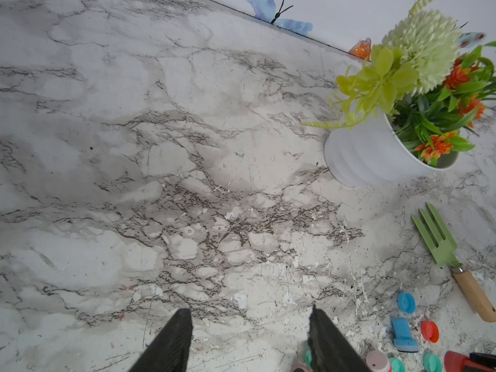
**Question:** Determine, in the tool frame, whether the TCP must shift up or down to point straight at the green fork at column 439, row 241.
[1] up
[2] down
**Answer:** 2

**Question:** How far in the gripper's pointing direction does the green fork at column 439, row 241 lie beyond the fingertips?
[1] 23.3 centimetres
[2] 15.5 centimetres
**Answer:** 1

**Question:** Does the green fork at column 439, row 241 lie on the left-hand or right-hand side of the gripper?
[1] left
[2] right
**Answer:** 2

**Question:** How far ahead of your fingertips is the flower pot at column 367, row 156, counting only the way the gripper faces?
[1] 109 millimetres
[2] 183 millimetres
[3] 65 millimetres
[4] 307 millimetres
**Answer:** 2

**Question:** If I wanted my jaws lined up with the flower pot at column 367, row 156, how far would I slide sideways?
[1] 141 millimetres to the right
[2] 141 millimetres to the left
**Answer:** 1

